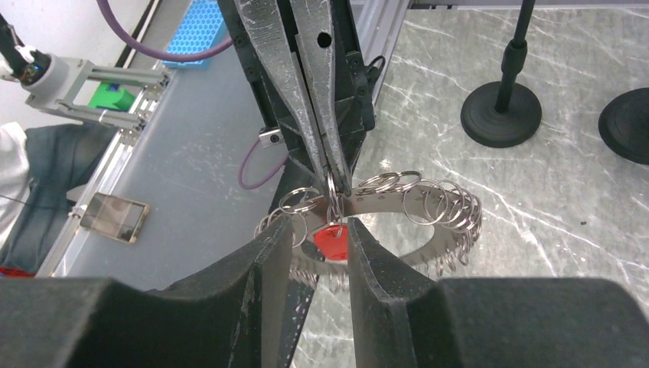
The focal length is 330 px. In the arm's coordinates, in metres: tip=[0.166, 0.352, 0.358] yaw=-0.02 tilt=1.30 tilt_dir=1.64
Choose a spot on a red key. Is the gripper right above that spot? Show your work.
Red key: at (331, 236)
Going straight down, the gripper lands at: (334, 238)
Offset right in the image: about -0.002 m
Offset up in the image: about 0.002 m
Image right, in the arm's axes = (cos(yaw), sin(yaw)) = (cos(-0.02), sin(-0.02)) = (1.000, -0.020)
Image up, in the arm's axes = (-sin(yaw), cos(yaw)) = (0.020, 1.000)
Move = offset right * image right + offset up * image up = -0.002 * (1.000, -0.020) + 0.002 * (0.020, 1.000) = (-0.002, 0.002) m
Target = tip + move = (0.166, 0.352) + (-0.002, 0.002) = (0.164, 0.354) m
Length of the move = sqrt((-0.002)^2 + 0.002^2) = 0.003 m
Lined up (within 0.02 m)? 0.003 < 0.02, so yes
